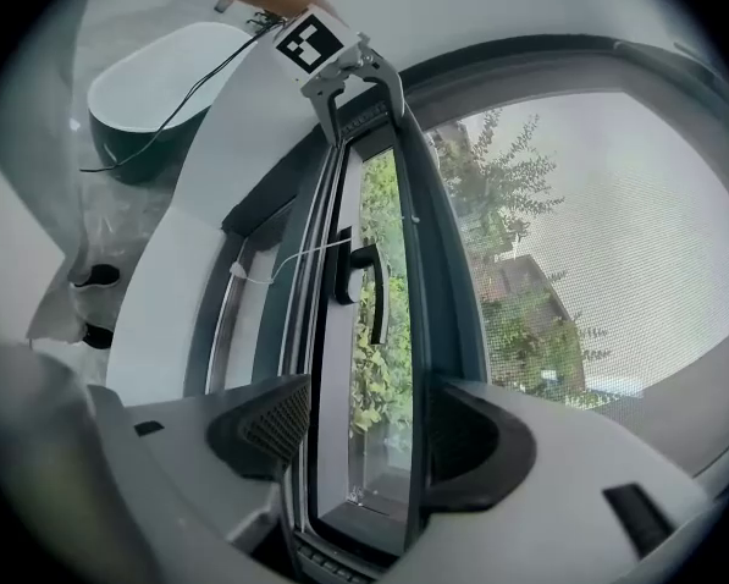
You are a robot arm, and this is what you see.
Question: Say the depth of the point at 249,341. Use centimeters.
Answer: 56.3 centimeters

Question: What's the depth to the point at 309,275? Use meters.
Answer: 0.153 meters

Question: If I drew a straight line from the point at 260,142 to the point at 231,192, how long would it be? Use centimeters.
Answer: 24.3 centimeters

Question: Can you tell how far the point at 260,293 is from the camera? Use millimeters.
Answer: 618 millimeters

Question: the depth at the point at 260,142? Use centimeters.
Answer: 39.2 centimeters

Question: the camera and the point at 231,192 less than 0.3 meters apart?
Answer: No

